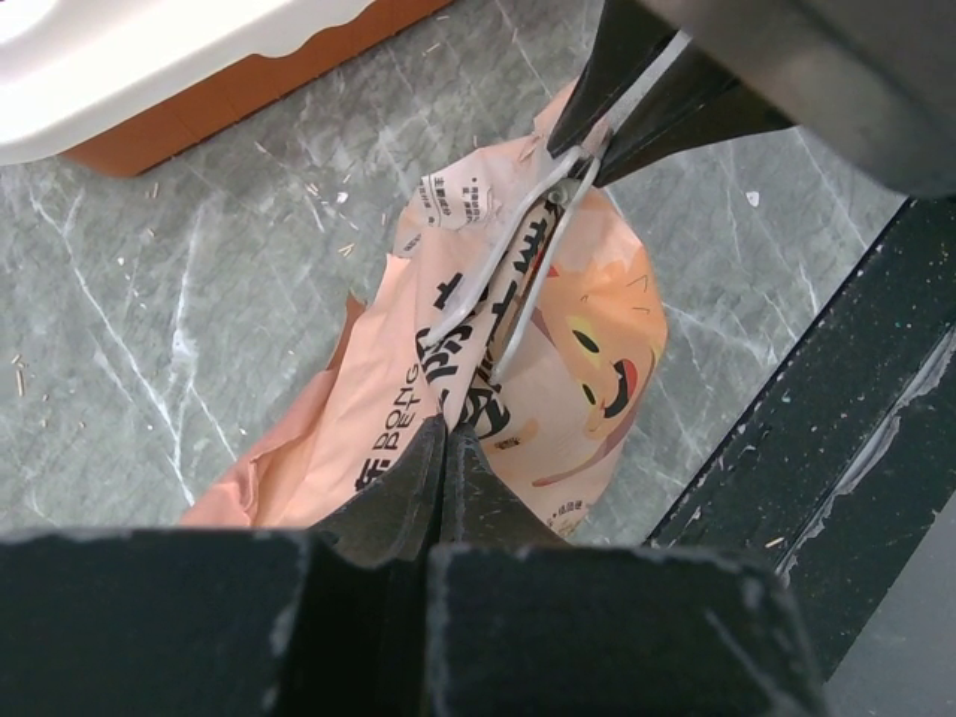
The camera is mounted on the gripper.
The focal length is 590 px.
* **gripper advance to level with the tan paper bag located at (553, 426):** 3.0cm
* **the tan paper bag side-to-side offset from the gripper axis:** right 3.2cm
